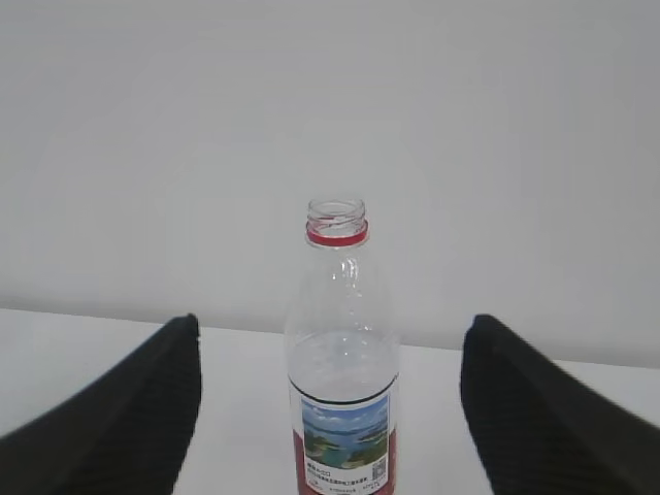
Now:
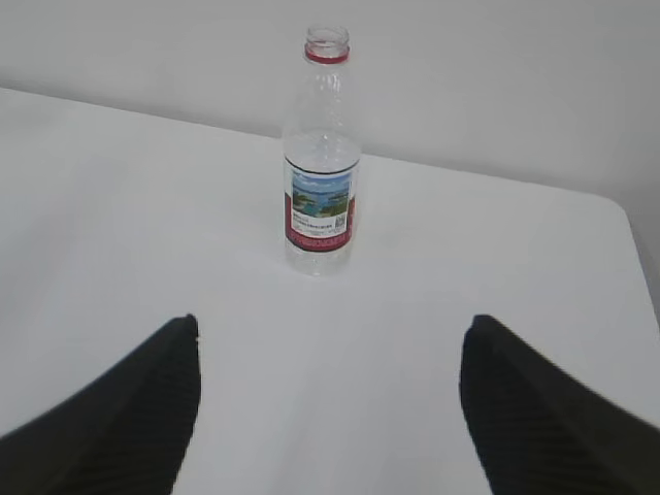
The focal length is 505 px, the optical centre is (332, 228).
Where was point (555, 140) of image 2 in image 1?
[630, 310]
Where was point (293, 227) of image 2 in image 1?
[309, 483]
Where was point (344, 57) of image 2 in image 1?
[362, 235]
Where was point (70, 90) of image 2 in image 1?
[39, 305]
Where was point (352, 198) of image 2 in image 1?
[392, 431]
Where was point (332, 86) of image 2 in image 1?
[348, 274]
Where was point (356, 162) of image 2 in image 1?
[393, 378]
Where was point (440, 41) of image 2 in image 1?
[465, 208]
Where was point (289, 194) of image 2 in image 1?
[299, 433]
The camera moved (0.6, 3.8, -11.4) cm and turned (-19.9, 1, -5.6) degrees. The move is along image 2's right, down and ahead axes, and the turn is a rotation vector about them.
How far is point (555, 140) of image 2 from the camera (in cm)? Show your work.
In image 1: (630, 310)
Lens distortion: small
Corrected for the turn = (630, 310) rotated by (19.9, -1, 5.6) degrees = (616, 161)
Parallax in x = 616 - 555 = 61 px
Pixels from centre = 616 - 332 = 284 px
Depth = (focal length × move right - pixels from centre × move ahead) / parallax = (505 × 0.6 - 284 × (-11.4)) / 61 = (303 - (-3237.6)) / 61 = 3540.6 / 61 = 58.0 cm
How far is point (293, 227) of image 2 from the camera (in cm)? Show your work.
In image 1: (309, 483)
Lens distortion: small
Corrected for the turn = (309, 483) rotated by (19.9, -1, 5.6) degrees = (289, 286)
Parallax in y = 286 - 227 = 59 px
Pixels from centre = 286 - 228 = 58 px
Depth = (focal length × move down - pixels from centre × move ahead) / parallax = (505 × 3.8 - 58 × (-11.4)) / 59 = (1919 - (-661.2)) / 59 = 2580.2 / 59 = 43.7 cm
